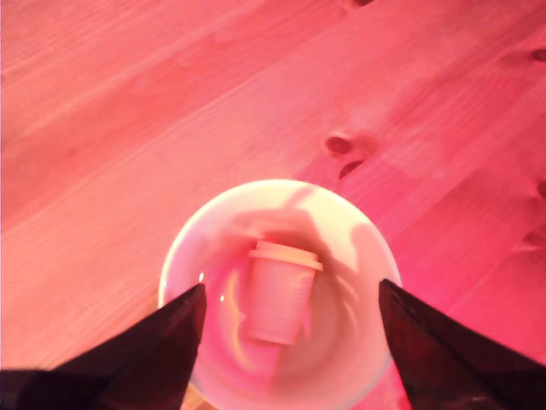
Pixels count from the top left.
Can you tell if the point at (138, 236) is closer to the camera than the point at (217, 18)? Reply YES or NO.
YES
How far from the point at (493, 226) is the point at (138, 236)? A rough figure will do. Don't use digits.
twenty centimetres
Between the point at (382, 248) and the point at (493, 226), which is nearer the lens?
the point at (382, 248)
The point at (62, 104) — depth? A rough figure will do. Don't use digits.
twenty-five centimetres
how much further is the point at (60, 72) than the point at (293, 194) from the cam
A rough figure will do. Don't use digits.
eleven centimetres
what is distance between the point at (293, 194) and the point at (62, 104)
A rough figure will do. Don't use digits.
eighteen centimetres
